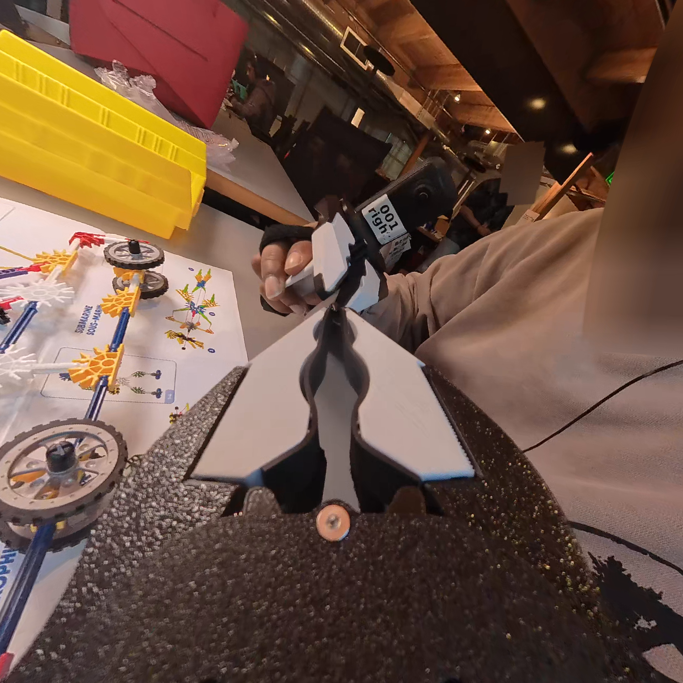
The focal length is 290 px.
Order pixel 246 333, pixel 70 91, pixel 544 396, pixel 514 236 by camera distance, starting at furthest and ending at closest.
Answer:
pixel 70 91 > pixel 514 236 > pixel 246 333 > pixel 544 396

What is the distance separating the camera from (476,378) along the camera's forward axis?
0.292 metres

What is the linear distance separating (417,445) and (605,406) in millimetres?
222

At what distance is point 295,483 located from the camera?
0.232 ft

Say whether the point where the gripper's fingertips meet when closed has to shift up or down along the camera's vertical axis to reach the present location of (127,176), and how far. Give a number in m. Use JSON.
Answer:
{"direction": "up", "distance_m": 0.177}

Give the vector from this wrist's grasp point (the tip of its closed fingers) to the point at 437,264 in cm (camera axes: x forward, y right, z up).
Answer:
(30.6, 15.3, 10.9)

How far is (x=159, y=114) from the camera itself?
47.4cm

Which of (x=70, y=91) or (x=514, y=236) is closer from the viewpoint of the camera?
(x=514, y=236)

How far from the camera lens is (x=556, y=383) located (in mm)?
236

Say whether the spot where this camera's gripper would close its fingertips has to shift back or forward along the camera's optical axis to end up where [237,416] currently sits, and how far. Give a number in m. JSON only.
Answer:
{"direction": "back", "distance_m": 0.075}

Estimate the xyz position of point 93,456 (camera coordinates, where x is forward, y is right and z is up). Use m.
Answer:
(0.144, -0.125, -0.058)

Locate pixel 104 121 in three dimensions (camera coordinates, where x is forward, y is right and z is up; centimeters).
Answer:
(43.7, -36.2, 33.5)

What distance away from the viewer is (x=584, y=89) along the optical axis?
11.810 feet

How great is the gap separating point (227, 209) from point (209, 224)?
15.1 cm

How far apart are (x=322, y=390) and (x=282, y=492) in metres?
0.258

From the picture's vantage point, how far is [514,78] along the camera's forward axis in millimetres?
3469

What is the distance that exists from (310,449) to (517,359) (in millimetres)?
263

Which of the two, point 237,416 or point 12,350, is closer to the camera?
point 237,416

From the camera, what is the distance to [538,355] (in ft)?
0.843

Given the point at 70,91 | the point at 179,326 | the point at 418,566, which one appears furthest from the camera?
the point at 70,91

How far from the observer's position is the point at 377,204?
26.5 centimetres

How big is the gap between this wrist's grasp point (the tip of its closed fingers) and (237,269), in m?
0.340

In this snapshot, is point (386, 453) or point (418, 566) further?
point (386, 453)

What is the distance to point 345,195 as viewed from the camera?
112.2 centimetres

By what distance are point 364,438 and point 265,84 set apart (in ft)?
14.839

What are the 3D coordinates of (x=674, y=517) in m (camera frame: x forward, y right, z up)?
(0.167, 0.194, -0.102)

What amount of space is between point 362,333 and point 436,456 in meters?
0.057
